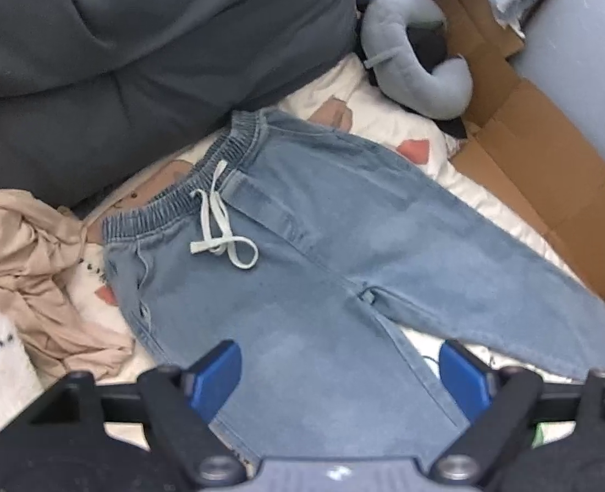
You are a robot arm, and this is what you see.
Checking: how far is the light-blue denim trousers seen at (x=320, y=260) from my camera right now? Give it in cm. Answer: Around 59.8 centimetres
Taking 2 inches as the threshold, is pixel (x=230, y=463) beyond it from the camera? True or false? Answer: True
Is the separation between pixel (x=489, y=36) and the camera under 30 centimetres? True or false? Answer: False
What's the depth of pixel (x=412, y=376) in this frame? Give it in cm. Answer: Around 55.6 centimetres
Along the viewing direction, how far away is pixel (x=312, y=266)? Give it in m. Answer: Around 0.590 metres
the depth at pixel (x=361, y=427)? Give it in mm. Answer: Around 501 millimetres
